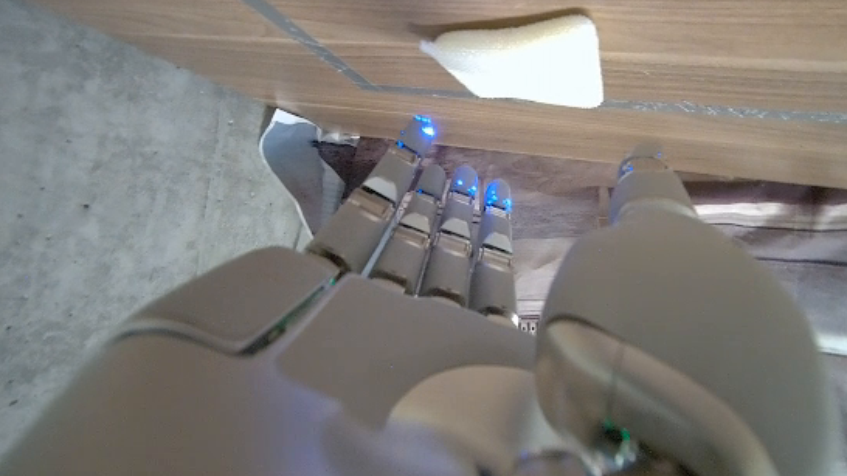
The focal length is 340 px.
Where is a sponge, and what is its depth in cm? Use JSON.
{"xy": [532, 62], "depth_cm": 20.3}
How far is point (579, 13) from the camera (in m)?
0.178
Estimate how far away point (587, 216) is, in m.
0.511
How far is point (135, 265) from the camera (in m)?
0.381
